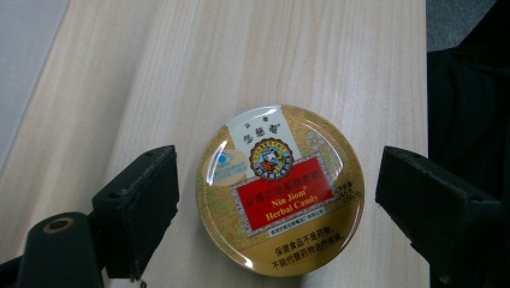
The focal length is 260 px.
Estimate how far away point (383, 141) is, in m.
0.140
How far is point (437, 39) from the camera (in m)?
0.857
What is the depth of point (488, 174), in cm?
20.2
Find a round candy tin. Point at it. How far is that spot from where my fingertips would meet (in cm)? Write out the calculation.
Where the fingertips would meet: at (278, 159), depth ≈ 11.2 cm
Round candy tin: at (280, 189), depth ≈ 10.6 cm
Forward = object depth - fingertip depth = 10.6 - 11.2 = -0.6 cm
Right of the fingertips ≈ 0.0 cm
Down from the fingertips ≈ 1.2 cm
Distance = sqrt(forward^2 + right^2 + down^2) = sqrt((-0.6)^2 + 0.0^2 + 1.2^2) = 1.3 cm
